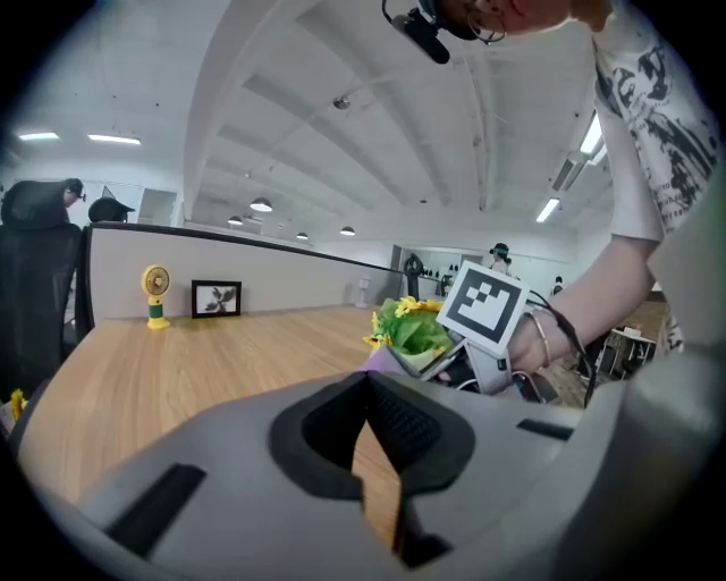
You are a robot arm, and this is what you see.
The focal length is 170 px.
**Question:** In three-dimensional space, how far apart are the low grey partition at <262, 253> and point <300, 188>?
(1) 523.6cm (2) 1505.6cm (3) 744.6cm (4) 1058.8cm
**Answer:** (1)

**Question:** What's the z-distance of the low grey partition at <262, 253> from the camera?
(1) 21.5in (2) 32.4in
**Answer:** (1)

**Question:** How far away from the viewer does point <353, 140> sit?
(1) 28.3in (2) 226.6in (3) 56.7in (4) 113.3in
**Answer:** (4)

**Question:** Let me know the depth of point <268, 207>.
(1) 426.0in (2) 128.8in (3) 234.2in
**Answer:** (2)

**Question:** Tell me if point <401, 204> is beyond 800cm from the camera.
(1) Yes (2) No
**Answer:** (2)

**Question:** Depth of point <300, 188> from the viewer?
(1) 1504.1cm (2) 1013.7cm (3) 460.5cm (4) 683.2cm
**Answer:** (3)

